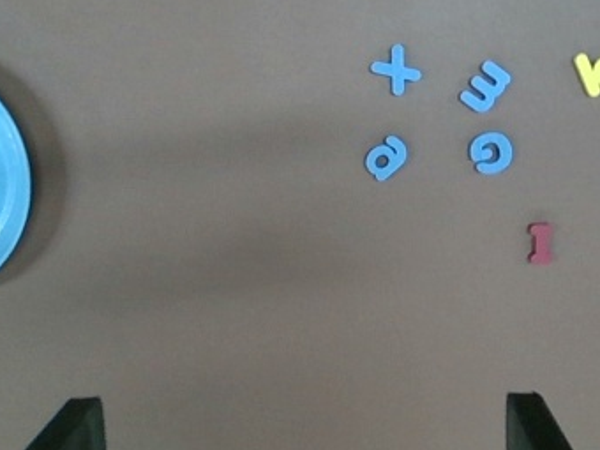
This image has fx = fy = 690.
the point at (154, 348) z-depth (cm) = 58.3
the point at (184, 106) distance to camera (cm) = 53.1
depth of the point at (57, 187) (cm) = 55.8
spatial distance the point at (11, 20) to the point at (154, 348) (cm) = 28.4
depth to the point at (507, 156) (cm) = 50.8
